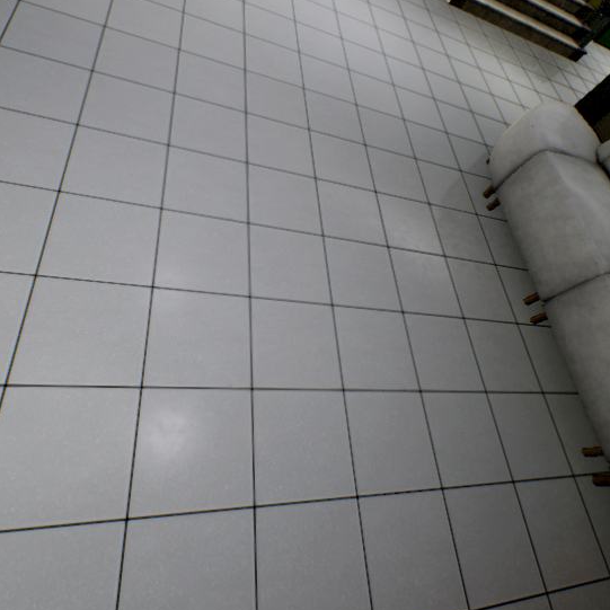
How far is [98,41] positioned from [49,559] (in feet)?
9.64

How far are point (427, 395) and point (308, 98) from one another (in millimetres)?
2466

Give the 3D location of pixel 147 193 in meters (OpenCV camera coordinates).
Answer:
(-0.90, -0.63, 1.99)

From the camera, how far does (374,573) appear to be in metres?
1.62

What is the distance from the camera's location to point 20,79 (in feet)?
6.50

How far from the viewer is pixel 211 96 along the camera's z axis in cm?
253

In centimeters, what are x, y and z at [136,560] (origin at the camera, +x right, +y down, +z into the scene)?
(-62, 94, 131)

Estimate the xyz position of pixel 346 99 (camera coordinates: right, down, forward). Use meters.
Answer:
(0.36, -1.80, 3.16)

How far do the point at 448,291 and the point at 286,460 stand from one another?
5.38ft

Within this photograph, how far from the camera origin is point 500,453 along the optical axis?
2.16 m

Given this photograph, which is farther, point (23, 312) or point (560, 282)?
point (560, 282)

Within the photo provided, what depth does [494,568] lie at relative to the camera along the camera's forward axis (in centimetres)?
185

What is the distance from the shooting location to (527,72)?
516 centimetres

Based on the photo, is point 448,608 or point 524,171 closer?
point 448,608

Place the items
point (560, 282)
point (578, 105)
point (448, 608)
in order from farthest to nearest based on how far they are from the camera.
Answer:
point (578, 105), point (560, 282), point (448, 608)

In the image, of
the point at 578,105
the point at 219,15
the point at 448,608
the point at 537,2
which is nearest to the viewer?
the point at 448,608

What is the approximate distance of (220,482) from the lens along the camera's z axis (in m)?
1.53

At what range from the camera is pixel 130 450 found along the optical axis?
1.45 meters

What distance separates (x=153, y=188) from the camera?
2.01 metres

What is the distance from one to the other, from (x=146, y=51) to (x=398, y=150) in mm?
2084

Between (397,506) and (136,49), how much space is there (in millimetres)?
3280

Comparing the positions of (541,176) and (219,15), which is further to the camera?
(219,15)

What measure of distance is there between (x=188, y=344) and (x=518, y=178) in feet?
9.22
